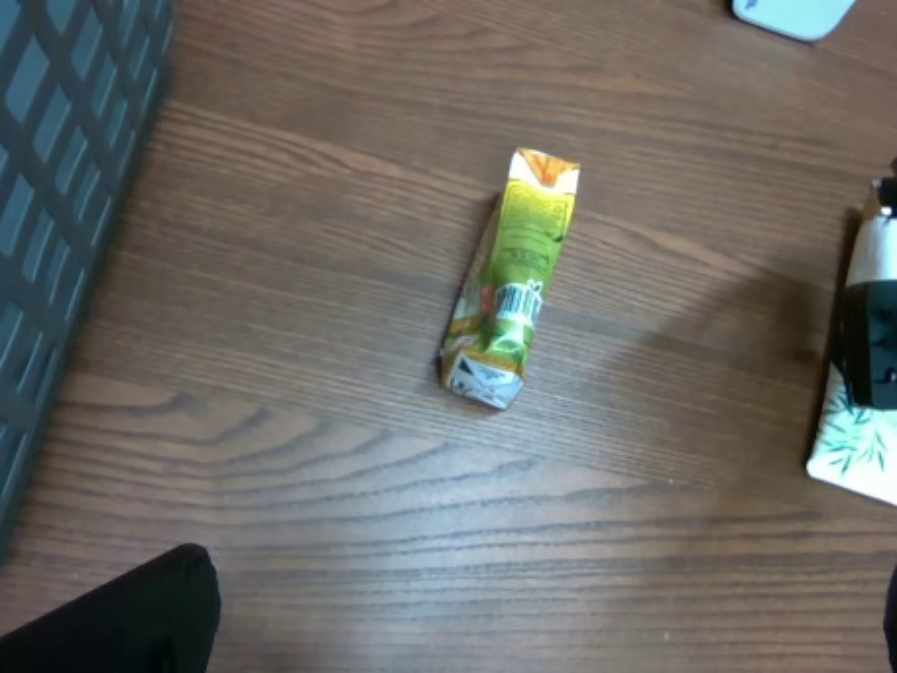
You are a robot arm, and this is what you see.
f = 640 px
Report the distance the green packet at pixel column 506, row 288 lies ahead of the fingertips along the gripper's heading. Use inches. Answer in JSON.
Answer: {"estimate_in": 9.0}
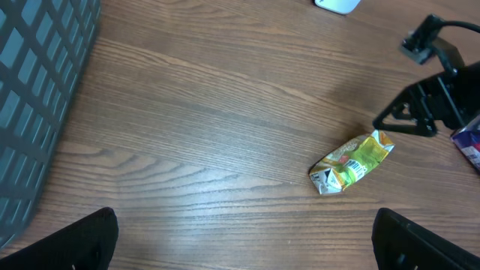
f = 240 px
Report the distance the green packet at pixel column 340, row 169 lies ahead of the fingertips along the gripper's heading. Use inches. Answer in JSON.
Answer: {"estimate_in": 8.6}
